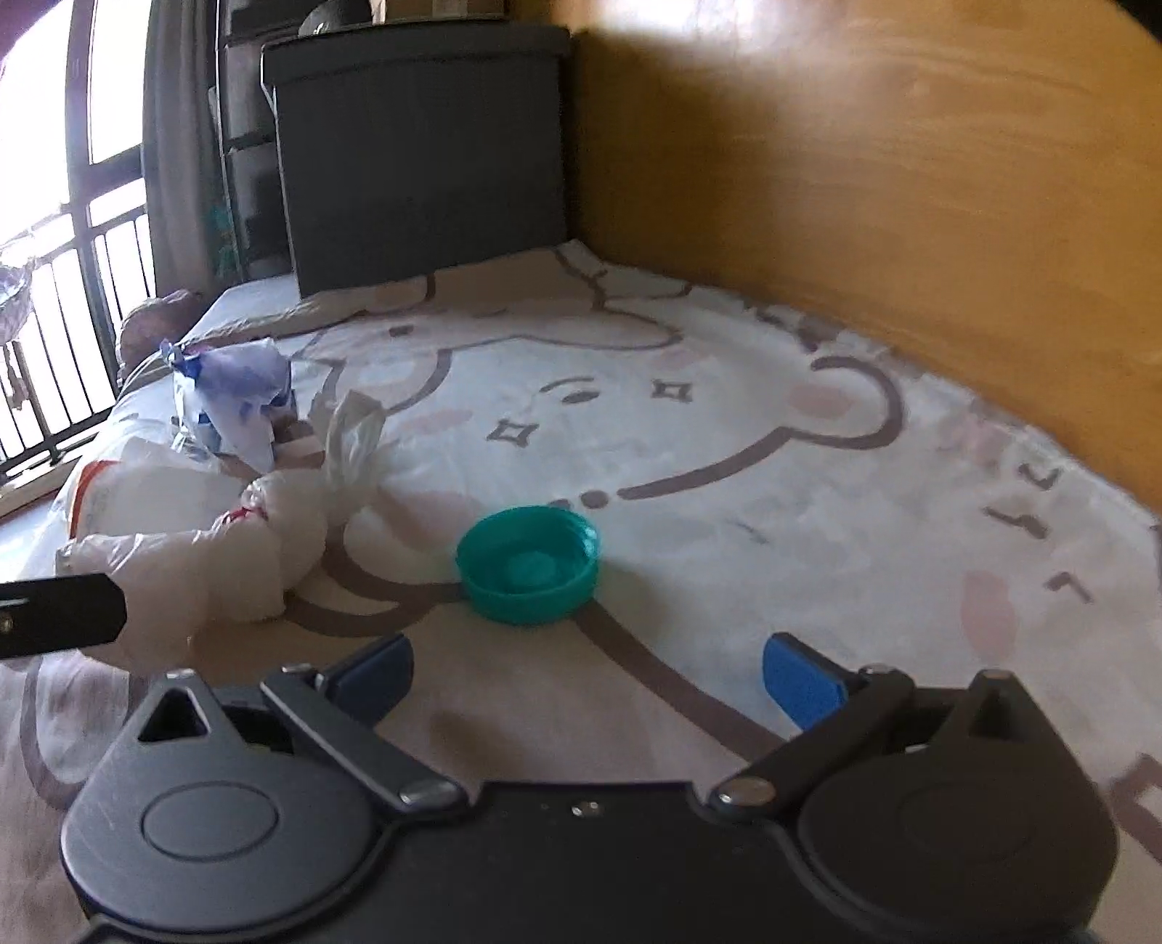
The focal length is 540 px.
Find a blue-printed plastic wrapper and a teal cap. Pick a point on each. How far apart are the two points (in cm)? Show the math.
Blue-printed plastic wrapper: pixel (232, 400), depth ≈ 19.8 cm
Teal cap: pixel (529, 565), depth ≈ 19.4 cm
Offset across the image ≈ 15.3 cm
Depth offset = 19.8 - 19.4 = 0.4 cm
Total distance = sqrt(offset across the image^2 + depth offset^2) = sqrt(15.3^2 + 0.4^2) = 15.3 cm
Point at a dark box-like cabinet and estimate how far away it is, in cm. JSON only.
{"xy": [421, 152], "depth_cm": 50.0}
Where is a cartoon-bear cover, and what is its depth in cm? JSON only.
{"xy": [726, 406], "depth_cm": 29.9}
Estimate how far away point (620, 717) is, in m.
0.144
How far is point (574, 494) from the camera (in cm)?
23.5
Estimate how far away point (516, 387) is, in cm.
33.7
